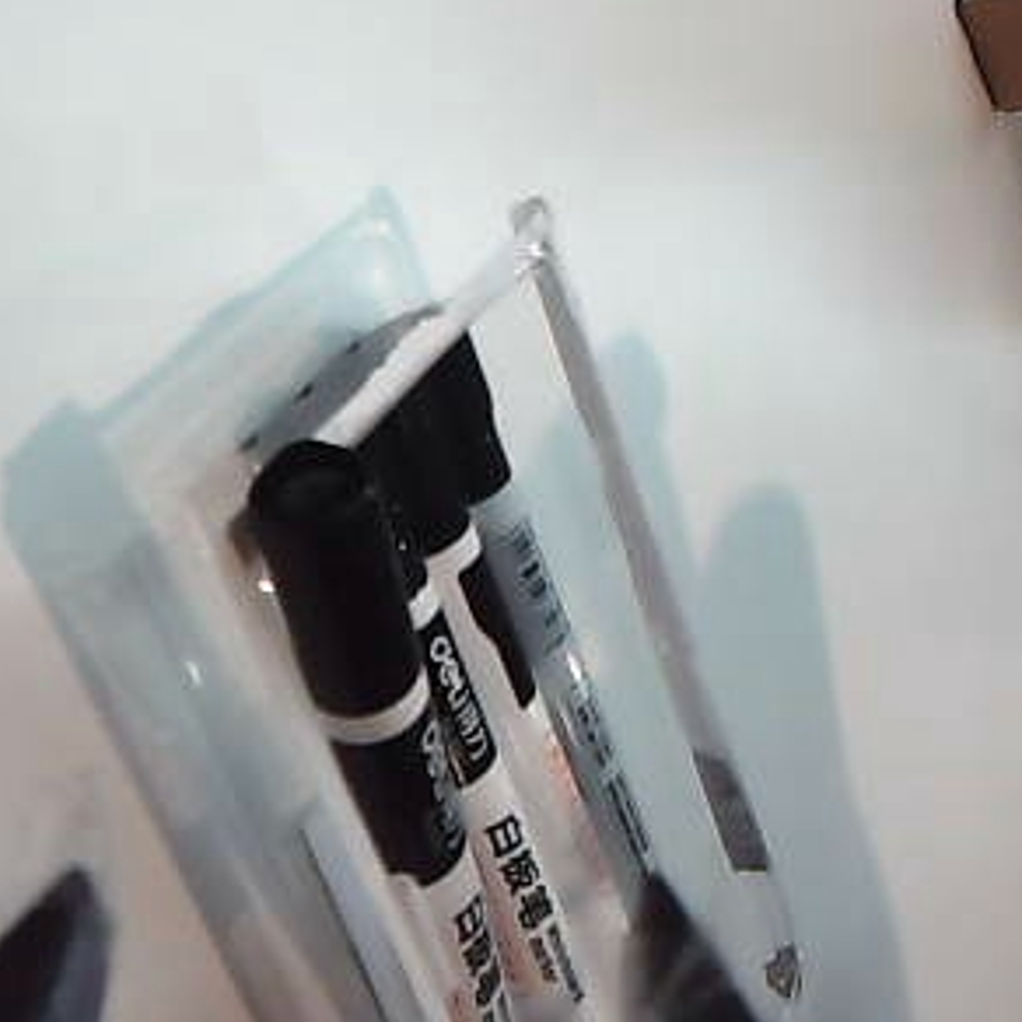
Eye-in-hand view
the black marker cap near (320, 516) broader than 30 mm no
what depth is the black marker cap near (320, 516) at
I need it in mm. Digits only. 179
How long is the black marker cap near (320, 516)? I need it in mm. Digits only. 33
